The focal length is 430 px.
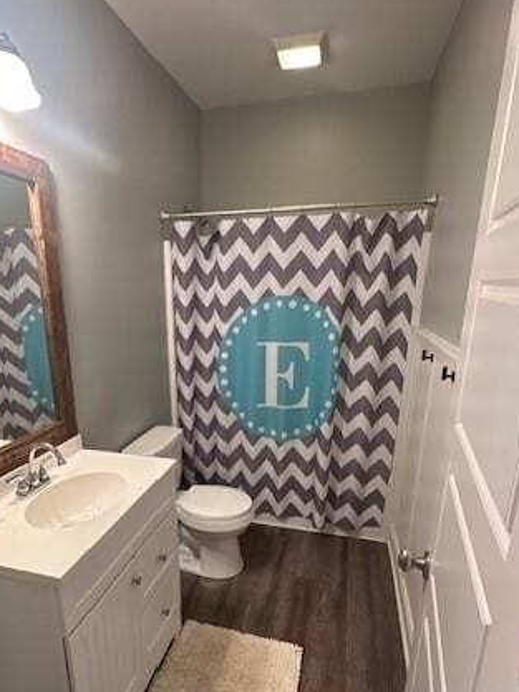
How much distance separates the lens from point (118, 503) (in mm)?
1255

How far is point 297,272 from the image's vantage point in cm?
241

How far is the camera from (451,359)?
5.06 feet

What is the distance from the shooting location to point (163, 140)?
8.06ft

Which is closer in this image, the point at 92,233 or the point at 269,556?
the point at 92,233

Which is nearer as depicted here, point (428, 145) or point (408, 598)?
point (408, 598)

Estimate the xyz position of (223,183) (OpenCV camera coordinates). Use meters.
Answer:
(-0.26, -1.02, 3.01)

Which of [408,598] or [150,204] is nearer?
[408,598]

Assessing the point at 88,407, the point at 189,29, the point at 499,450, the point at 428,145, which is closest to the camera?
the point at 499,450

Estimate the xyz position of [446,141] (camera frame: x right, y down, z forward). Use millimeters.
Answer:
(790, -846, 2107)

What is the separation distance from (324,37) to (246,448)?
205 centimetres

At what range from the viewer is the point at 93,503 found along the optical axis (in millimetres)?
1468

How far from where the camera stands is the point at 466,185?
5.46ft

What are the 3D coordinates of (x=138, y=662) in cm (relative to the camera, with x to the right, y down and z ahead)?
(-41, 108, 129)

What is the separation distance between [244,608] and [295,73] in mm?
2719

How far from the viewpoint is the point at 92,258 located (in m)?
1.82

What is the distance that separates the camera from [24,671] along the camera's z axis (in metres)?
0.97

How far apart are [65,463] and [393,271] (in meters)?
1.83

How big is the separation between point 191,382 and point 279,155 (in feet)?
4.92

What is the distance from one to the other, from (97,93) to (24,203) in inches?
26.3

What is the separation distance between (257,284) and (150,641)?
179 centimetres

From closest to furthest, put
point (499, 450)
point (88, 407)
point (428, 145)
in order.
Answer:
point (499, 450) < point (88, 407) < point (428, 145)

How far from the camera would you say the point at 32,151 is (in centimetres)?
150
